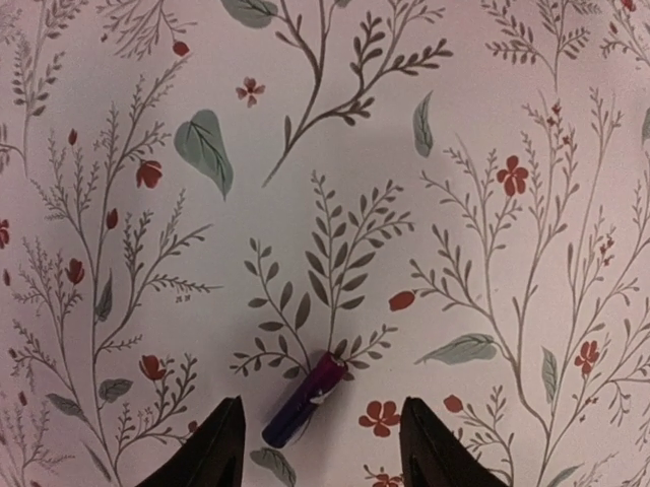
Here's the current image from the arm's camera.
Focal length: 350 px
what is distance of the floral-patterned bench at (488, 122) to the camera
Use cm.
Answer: 11.4 cm
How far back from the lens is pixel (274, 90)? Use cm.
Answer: 11.7 cm
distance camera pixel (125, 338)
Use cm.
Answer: 12.3 cm
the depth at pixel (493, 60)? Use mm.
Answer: 113 mm
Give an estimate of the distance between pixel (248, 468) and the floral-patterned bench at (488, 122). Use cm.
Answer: 17.0 cm
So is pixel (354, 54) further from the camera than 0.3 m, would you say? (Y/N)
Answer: N
